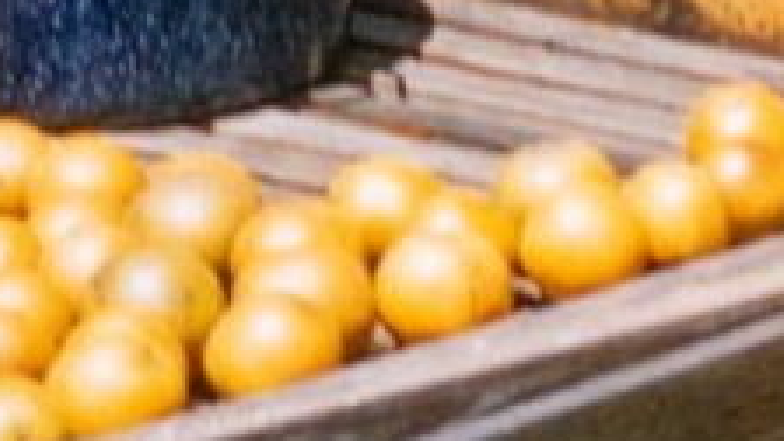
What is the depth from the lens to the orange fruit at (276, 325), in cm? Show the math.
Opposite edges: (200, 354), (369, 298)
Real span parallel to the image plane ≈ 13.6 cm
Span in the image = sqrt((369 - 200)^2 + (354 - 298)^2) = 178 px
Focal length ≈ 3940 px
Depth = focal length * real span / span in the image = 3940 * 13.6 / 178 = 301.0 cm
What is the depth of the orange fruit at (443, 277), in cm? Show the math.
Opposite edges: (374, 284), (514, 284)
Real span parallel to the image plane ≈ 11.2 cm
Span in the image = 514 - 374 = 140 px
Depth = focal length * real span / span in the image = 3940 * 11.2 / 140 = 315.2 cm
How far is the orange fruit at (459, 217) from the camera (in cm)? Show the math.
Opposite edges: (420, 207), (513, 252)
Real span parallel to the image plane ≈ 8.5 cm
Span in the image = sqrt((513 - 420)^2 + (252 - 207)^2) = 103 px
Depth = focal length * real span / span in the image = 3940 * 8.5 / 103 = 325.1 cm
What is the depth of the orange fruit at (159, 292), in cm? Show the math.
Opposite edges: (109, 258), (216, 319)
Real span parallel to the image plane ≈ 9.7 cm
Span in the image = sqrt((216 - 109)^2 + (319 - 258)^2) = 123 px
Depth = focal length * real span / span in the image = 3940 * 9.7 / 123 = 310.7 cm
